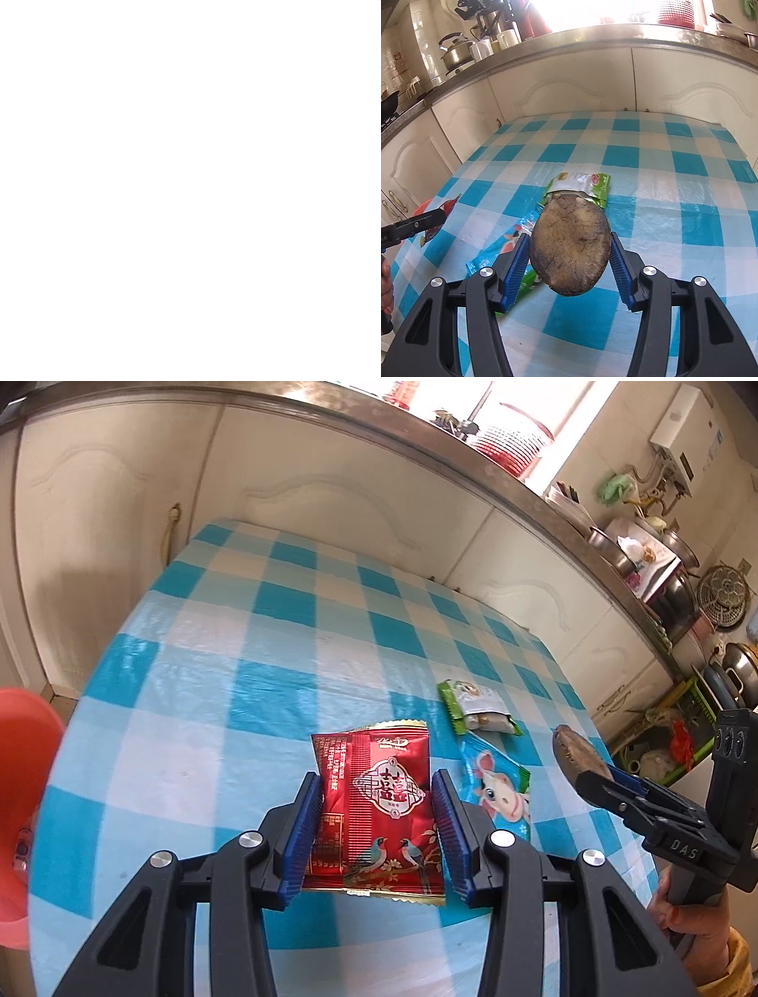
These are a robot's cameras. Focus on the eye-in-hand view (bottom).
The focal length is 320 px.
farther target (the red packet at <376, 811>, point <351, 439>) = point <351, 439>
distant one of point <454, 820>, point <552, 717> = point <552, 717>
closer to camera (point <148, 579> vs point <250, 685>) = point <250, 685>
point <337, 441> observed depth = 11.8 inches
point <334, 536> depth estimate = 15.8 inches
estimated 3D distance, point <552, 717> to the red packet at <376, 811> = 13.5 inches
